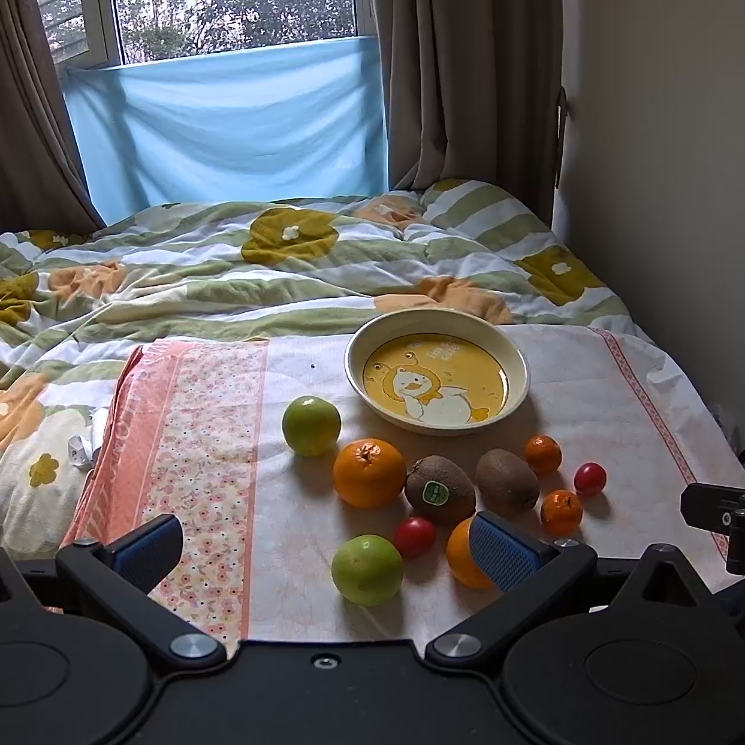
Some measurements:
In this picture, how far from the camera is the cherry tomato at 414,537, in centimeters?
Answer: 33.8 centimeters.
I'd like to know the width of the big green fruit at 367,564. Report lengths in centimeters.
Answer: 5.1 centimeters.
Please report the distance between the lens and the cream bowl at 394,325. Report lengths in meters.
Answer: 0.528 meters.
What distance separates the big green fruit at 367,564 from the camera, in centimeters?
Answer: 30.1 centimeters.
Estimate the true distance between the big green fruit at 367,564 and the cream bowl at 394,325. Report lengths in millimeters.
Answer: 315 millimeters.
